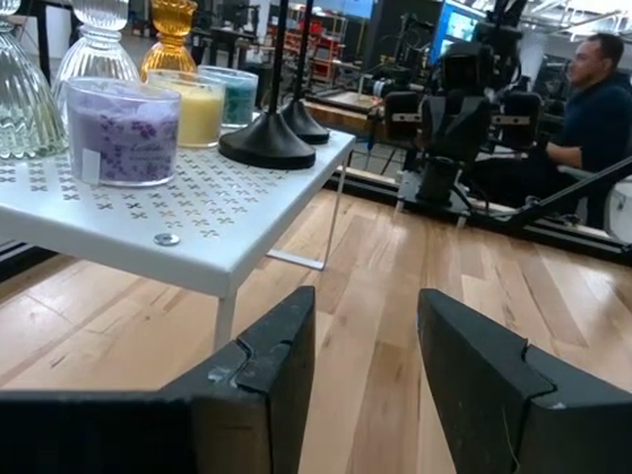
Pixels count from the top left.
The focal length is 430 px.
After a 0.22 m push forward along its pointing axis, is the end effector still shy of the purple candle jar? no
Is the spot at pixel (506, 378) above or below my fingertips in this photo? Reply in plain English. In the photo, the spot at pixel (506, 378) is below the fingertips.
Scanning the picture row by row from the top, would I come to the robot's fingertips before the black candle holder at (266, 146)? No.
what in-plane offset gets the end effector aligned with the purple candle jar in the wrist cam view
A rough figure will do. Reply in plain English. 0.11 m to the left and 0.04 m up, then it's aligned.
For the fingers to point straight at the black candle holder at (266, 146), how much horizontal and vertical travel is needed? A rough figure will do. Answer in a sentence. Go 0.06 m to the left and 0.02 m up.
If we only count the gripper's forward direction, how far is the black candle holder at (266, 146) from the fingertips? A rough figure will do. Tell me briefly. About 0.20 m.
